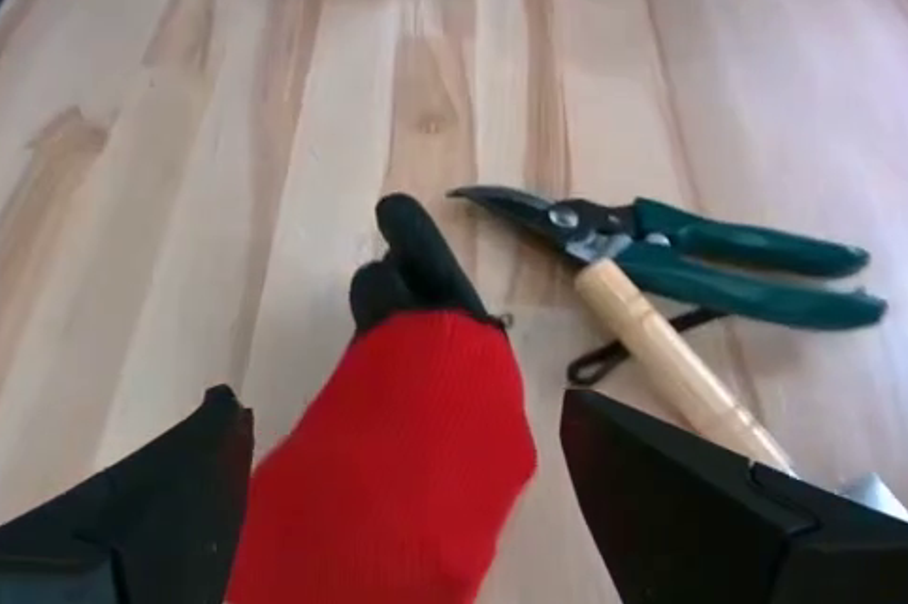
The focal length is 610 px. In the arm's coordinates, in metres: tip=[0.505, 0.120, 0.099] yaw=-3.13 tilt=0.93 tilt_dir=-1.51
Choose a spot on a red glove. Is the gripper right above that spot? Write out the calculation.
Red glove: pixel (396, 452)
Spot straight below the gripper: (419, 500)
Gap right in the image: about -0.005 m
Gap up in the image: about 0.012 m
Image right, in the arm's axes = (cos(yaw), sin(yaw)) = (cos(-3.13), sin(-3.13)) = (-1.000, -0.012)
Image up, in the arm's axes = (-sin(yaw), cos(yaw)) = (0.012, -1.000)
Move = gap right * image right + gap up * image up = -0.005 * (-1.000, -0.012) + 0.012 * (0.012, -1.000) = (0.005, -0.012) m
Goal = tip + move = (0.505, 0.120) + (0.005, -0.012) = (0.510, 0.108) m
Length of the move = sqrt(0.005^2 + (-0.012)^2) = 0.013 m
Lined up (within 0.02 m)? 0.013 < 0.02, so yes
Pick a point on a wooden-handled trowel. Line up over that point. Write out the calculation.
Wooden-handled trowel: pixel (677, 360)
Spot straight below the gripper: (419, 500)
Gap right in the image: about 0.093 m
Gap up in the image: about 0.059 m
Image right, in the arm's axes = (cos(yaw), sin(yaw)) = (cos(-3.13), sin(-3.13)) = (-1.000, -0.012)
Image up, in the arm's axes = (-sin(yaw), cos(yaw)) = (0.012, -1.000)
Move = gap right * image right + gap up * image up = 0.093 * (-1.000, -0.012) + 0.059 * (0.012, -1.000) = (-0.092, -0.060) m
Goal = tip + move = (0.505, 0.120) + (-0.092, -0.060) = (0.413, 0.060) m
Length of the move = sqrt((-0.092)^2 + (-0.060)^2) = 0.110 m
Lined up already (within 0.02 m)? 0.110 >= 0.02, so no
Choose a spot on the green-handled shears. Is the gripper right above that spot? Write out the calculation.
Green-handled shears: pixel (745, 292)
Spot straight below the gripper: (419, 500)
Gap right in the image: about 0.126 m
Gap up in the image: about 0.087 m
Image right, in the arm's axes = (cos(yaw), sin(yaw)) = (cos(-3.13), sin(-3.13)) = (-1.000, -0.012)
Image up, in the arm's axes = (-sin(yaw), cos(yaw)) = (0.012, -1.000)
Move = gap right * image right + gap up * image up = 0.126 * (-1.000, -0.012) + 0.087 * (0.012, -1.000) = (-0.125, -0.089) m
Goal = tip + move = (0.505, 0.120) + (-0.125, -0.089) = (0.380, 0.031) m
Length of the move = sqrt((-0.125)^2 + (-0.089)^2) = 0.153 m
Lined up (within 0.02 m)? 0.153 >= 0.02, so no
